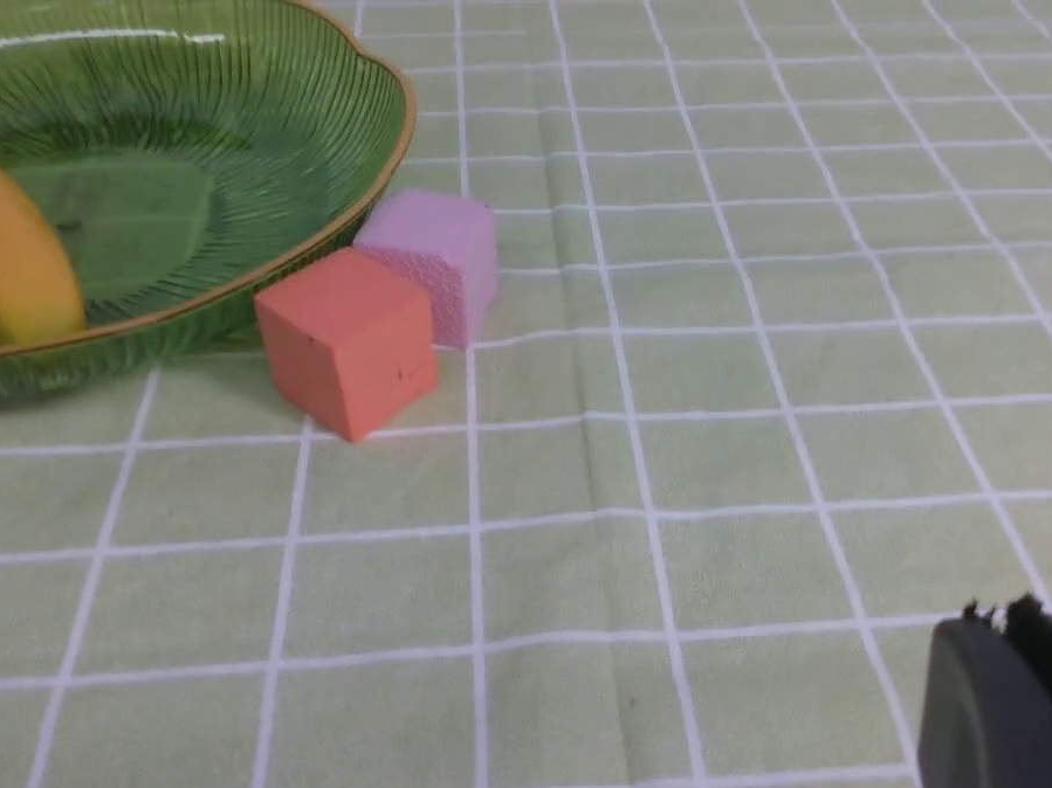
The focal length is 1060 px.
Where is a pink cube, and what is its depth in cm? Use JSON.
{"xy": [432, 229], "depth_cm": 34.7}
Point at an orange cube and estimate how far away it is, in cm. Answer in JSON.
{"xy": [343, 313], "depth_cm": 31.5}
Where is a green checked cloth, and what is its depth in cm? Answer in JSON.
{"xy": [884, 375], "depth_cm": 36.2}
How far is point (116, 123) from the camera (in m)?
0.454
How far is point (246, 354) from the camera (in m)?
0.357
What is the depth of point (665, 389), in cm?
35.3
